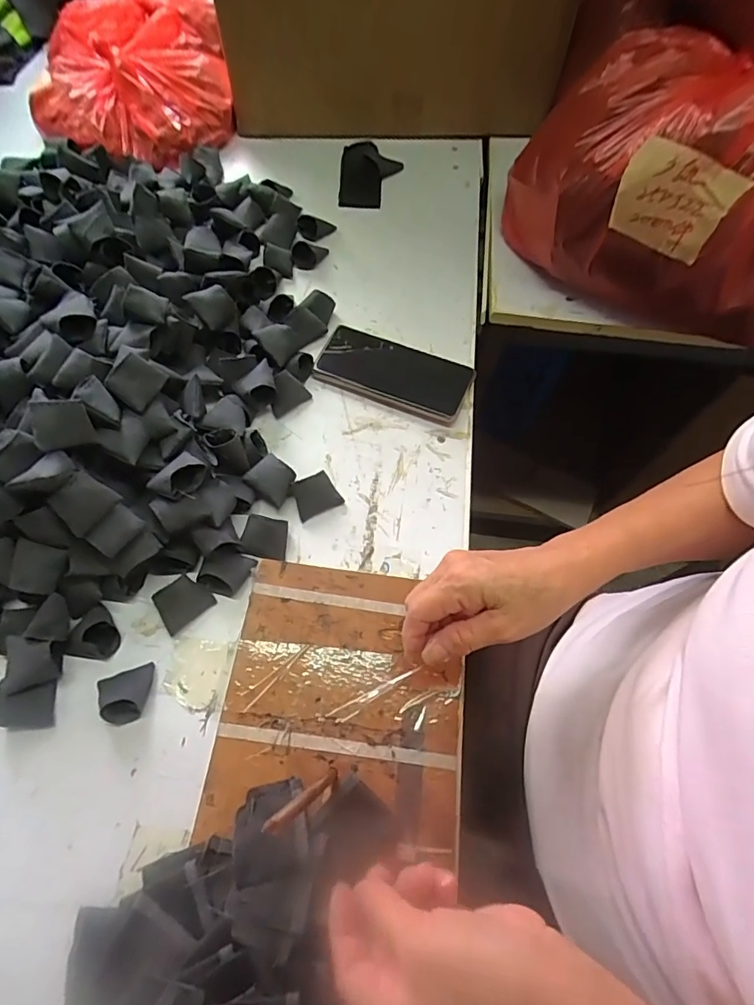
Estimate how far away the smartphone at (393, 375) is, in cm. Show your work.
Edge pixels: (322, 351), (464, 398)
True size parallel to the image plane ≈ 15.9 cm
Apparent size = √((464 - 322)² + (398 - 351)²) = 150 px
Focal length ≈ 500 px
Distance from the camera = focal length · true size / apparent size = 500 · 15.9 / 150 = 53.0 cm
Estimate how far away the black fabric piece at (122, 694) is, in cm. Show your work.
Edge pixels: (154, 664), (103, 720)
True size parallel to the image plane ≈ 5.7 cm
Apparent size = √((154 - 103)² + (720 - 664)²) = 76 px
Distance from the camera = focal length · true size / apparent size = 500 · 5.7 / 76 = 37.5 cm
